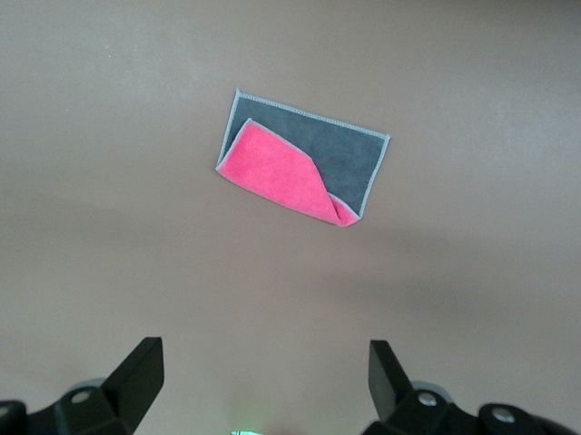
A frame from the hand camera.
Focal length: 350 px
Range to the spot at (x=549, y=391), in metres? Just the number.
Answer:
0.632
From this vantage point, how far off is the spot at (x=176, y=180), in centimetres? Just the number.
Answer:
55.8
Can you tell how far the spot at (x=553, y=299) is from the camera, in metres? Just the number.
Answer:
0.594
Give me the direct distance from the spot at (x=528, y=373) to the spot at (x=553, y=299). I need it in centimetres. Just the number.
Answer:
14.6
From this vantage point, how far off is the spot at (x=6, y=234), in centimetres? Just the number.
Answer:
58.0
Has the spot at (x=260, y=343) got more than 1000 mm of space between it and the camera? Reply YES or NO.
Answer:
NO.
